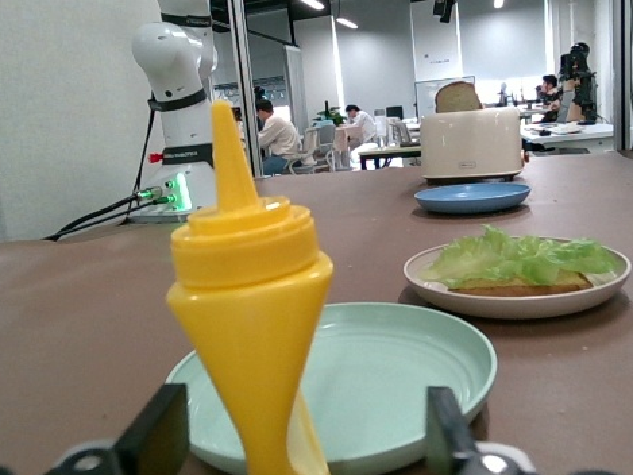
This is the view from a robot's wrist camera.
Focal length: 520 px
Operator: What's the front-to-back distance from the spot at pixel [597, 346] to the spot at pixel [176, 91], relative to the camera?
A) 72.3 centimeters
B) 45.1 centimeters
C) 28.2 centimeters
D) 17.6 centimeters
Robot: A
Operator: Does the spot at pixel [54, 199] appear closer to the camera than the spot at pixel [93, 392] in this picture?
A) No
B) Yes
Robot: A
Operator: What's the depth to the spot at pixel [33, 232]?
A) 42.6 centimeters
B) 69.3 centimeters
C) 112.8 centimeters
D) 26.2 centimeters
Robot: C
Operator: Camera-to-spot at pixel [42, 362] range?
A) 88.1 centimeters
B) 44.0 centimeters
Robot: B
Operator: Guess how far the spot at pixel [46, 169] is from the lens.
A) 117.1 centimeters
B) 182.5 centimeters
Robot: A
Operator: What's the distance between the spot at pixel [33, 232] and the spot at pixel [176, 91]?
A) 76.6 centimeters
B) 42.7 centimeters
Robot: B
